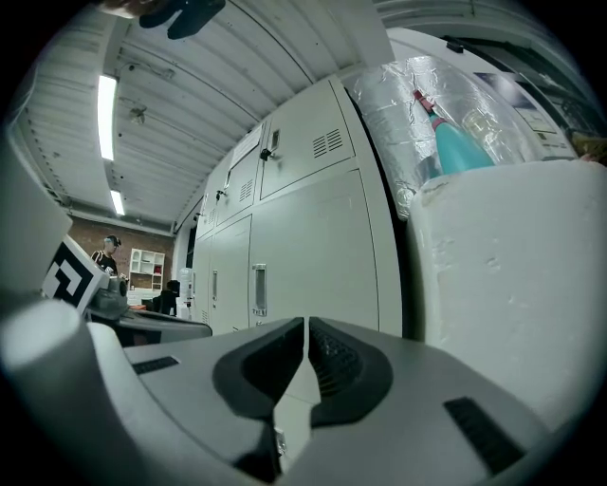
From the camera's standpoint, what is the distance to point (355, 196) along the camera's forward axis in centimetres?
21.7

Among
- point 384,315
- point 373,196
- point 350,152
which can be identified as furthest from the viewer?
point 350,152

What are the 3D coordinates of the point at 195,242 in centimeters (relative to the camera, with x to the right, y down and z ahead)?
(-61.2, -1.4, 68.7)

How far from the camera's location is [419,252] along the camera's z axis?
0.464ft

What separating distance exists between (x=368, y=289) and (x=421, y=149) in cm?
31.3

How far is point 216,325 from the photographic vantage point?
415 millimetres

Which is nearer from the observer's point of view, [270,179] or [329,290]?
[329,290]

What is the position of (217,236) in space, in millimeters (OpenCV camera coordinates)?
(-335, -31, 497)

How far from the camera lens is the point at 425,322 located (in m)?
0.127

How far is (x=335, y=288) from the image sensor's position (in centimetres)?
21.1

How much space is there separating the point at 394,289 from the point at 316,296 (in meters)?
0.118

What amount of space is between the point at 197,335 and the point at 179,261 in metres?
4.147

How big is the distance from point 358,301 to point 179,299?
7.260 feet

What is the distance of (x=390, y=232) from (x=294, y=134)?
1.213 ft

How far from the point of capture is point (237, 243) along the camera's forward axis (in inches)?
15.54

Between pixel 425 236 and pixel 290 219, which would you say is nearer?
pixel 425 236

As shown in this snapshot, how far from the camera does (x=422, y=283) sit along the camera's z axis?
0.459ft

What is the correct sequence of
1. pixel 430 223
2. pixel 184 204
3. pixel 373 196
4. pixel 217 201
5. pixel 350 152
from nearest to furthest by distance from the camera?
pixel 430 223 → pixel 373 196 → pixel 350 152 → pixel 217 201 → pixel 184 204

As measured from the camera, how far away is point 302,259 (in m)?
0.255

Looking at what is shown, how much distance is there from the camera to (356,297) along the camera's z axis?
19.0cm

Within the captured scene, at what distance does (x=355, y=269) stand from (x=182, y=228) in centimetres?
449.9

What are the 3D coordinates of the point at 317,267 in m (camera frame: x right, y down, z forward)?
(0.019, 0.037, 0.235)

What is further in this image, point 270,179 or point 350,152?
point 270,179
